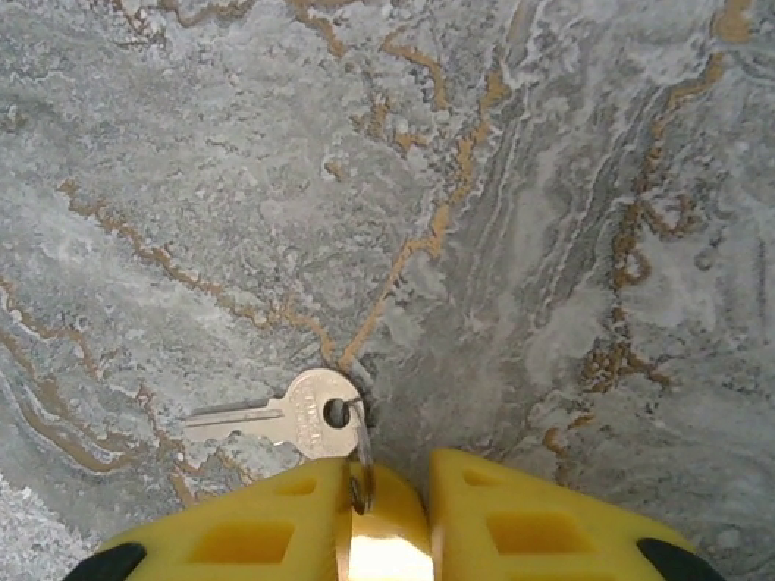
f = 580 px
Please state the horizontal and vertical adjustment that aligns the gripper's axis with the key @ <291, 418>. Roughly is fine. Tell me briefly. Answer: I'd say 2 cm left and 0 cm up.
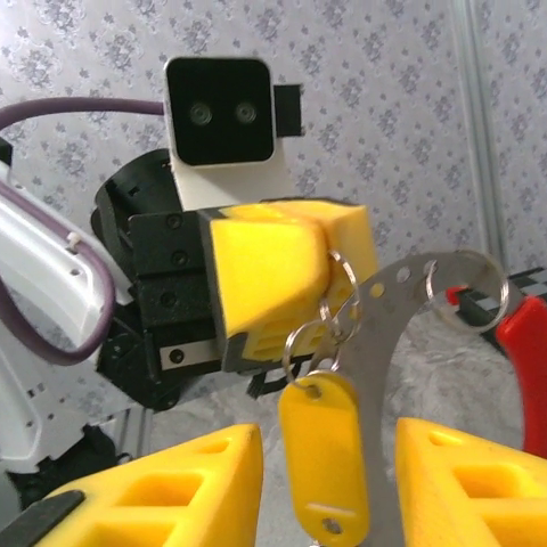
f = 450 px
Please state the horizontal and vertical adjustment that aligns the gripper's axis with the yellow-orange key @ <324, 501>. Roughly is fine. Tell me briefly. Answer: I'd say 0 cm left and 3 cm down.
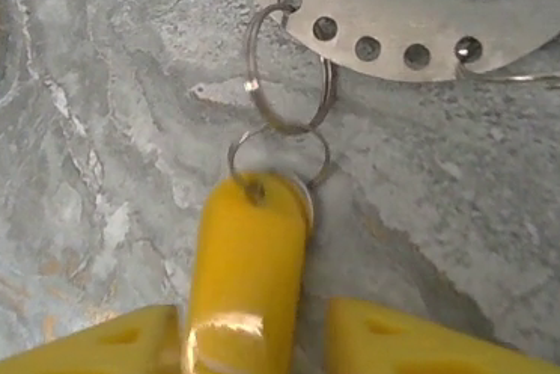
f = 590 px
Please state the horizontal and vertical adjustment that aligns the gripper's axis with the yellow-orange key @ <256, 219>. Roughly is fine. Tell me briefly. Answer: I'd say 0 cm right and 1 cm up.
